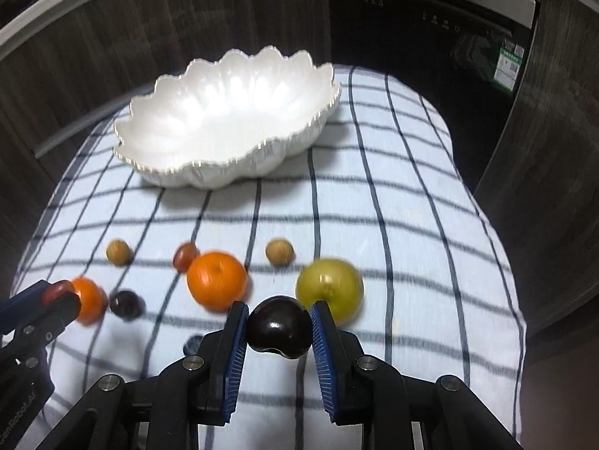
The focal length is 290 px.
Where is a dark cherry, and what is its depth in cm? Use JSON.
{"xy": [278, 325], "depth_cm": 10.8}
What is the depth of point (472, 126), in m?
0.439
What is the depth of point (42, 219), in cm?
31.5
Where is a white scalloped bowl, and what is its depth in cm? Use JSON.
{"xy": [230, 119], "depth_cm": 37.7}
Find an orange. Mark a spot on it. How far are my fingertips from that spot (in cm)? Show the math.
Where the fingertips would meet: pixel (281, 311), depth ≈ 12.9 cm
Orange: pixel (217, 277), depth ≈ 20.4 cm
Ahead = object depth - fingertip depth = 20.4 - 12.9 = 7.5 cm
Right of the fingertips ≈ -4.7 cm
Down from the fingertips ≈ -0.3 cm
Straight-line distance = √(ahead² + right² + down²) = √(7.5² + (-4.7)² + (-0.3)²) = 8.9 cm
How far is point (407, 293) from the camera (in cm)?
20.8
